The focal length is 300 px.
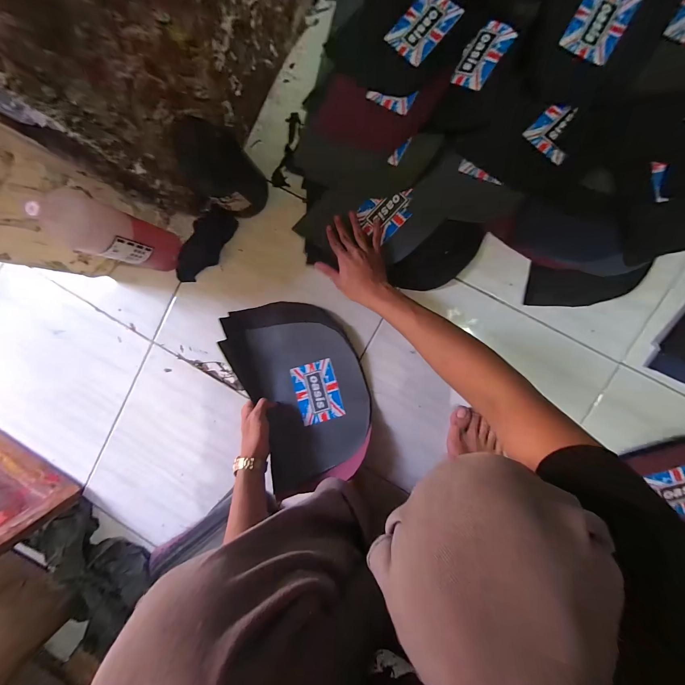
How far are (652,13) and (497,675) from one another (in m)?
0.878

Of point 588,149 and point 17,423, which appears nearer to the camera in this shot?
point 588,149

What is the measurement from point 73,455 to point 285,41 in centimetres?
101.1

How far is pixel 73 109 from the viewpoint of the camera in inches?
12.93

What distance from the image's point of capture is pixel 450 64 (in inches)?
20.37

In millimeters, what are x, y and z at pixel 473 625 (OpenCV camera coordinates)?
(59, 128, 135)

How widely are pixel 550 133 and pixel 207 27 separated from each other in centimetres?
55.1

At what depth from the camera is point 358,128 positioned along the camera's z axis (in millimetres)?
542

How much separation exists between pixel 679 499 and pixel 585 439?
0.469 m

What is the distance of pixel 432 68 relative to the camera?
53.2cm

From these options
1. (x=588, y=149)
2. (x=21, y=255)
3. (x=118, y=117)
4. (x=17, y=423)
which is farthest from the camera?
(x=17, y=423)

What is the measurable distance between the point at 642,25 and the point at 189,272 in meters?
0.894

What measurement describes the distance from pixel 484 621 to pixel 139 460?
2.450ft

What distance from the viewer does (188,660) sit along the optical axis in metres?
0.156

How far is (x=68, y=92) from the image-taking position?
313 millimetres

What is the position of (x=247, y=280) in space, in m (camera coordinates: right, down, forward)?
(-0.188, -0.124, 0.591)

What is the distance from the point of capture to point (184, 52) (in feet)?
1.268

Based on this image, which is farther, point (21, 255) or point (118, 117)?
point (21, 255)

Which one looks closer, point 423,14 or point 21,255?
point 21,255

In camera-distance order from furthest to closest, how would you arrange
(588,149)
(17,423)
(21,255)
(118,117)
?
(17,423)
(588,149)
(21,255)
(118,117)

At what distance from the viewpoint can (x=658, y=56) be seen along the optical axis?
1.591ft

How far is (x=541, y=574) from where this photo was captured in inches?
5.45

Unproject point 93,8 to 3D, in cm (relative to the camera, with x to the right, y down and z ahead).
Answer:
(-24.2, -32.5, 28.9)
